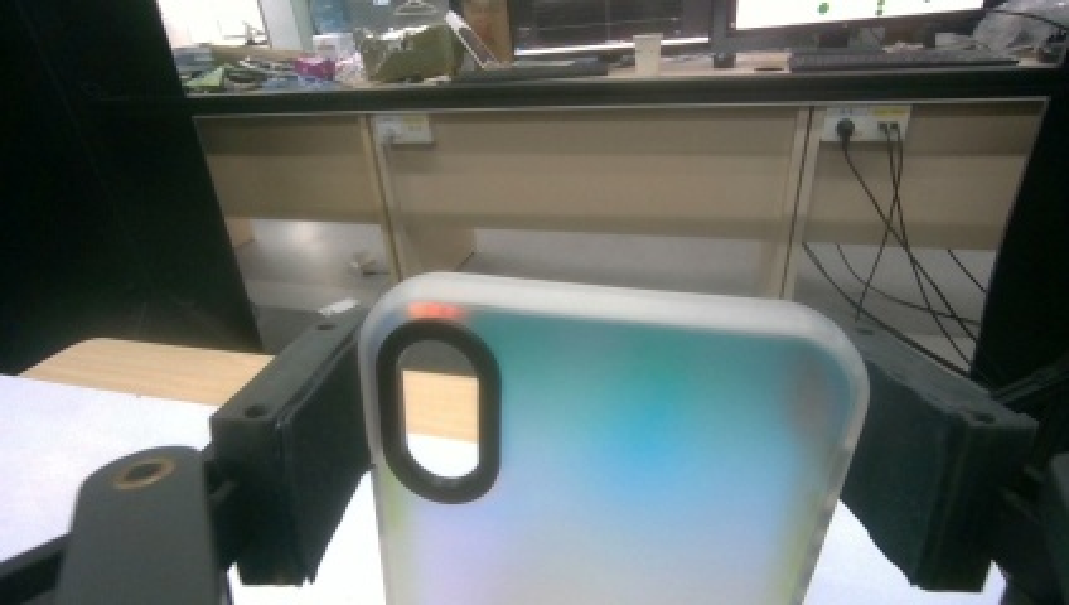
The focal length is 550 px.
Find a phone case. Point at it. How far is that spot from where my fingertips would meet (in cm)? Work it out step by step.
Where the fingertips would meet: at (578, 335), depth ≈ 11.2 cm
Phone case: at (618, 455), depth ≈ 8.0 cm
Ahead = object depth - fingertip depth = 8.0 - 11.2 = -3.2 cm
Right of the fingertips ≈ 0.4 cm
Down from the fingertips ≈ 1.6 cm
Straight-line distance = √(ahead² + right² + down²) = √((-3.2)² + 0.4² + 1.6²) = 3.6 cm
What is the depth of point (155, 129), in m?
1.214
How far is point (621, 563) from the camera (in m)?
0.088
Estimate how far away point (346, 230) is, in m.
2.671
